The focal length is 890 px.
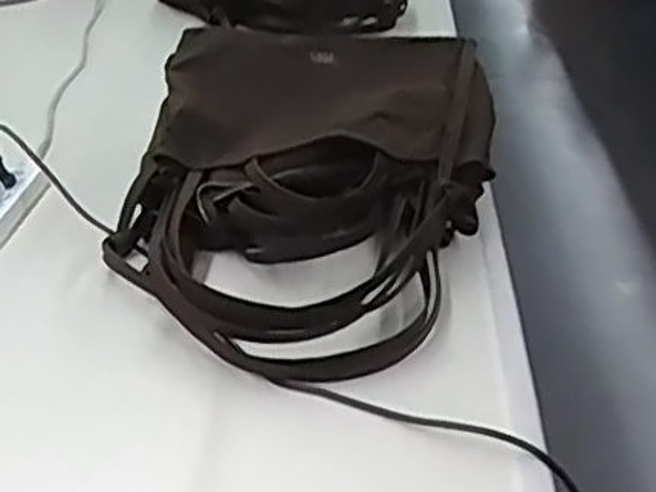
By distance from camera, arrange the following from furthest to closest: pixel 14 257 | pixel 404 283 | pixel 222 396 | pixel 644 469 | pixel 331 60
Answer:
1. pixel 644 469
2. pixel 331 60
3. pixel 14 257
4. pixel 404 283
5. pixel 222 396

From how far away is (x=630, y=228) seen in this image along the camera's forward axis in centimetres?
228.1

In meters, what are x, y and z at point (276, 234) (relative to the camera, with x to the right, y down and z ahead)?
(-0.050, -0.011, 0.863)

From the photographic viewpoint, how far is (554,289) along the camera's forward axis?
1958mm

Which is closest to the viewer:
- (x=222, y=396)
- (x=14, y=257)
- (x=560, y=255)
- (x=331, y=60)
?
(x=222, y=396)

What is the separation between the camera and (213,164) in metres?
0.982

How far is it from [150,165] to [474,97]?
36.2 cm

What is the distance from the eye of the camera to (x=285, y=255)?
0.897 m

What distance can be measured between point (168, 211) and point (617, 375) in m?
1.258

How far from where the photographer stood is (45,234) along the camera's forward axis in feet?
3.262

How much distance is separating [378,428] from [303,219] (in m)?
0.233

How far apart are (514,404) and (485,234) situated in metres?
0.247

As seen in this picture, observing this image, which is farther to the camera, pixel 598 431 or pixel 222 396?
pixel 598 431

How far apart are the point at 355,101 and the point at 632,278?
1306mm

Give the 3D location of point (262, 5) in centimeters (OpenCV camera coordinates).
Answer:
(-11.0, -40.4, 149.7)

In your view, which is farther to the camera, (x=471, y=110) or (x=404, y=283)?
(x=471, y=110)

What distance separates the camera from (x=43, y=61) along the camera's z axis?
1.467m

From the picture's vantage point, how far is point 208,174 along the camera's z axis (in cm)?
94.4

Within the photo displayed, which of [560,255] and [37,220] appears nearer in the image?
[37,220]

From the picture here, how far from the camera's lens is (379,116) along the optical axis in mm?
970

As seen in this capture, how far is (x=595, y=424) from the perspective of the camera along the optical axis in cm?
180.6

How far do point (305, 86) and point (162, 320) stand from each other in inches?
13.83

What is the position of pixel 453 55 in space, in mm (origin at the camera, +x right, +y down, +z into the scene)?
(146, -222, 1046)
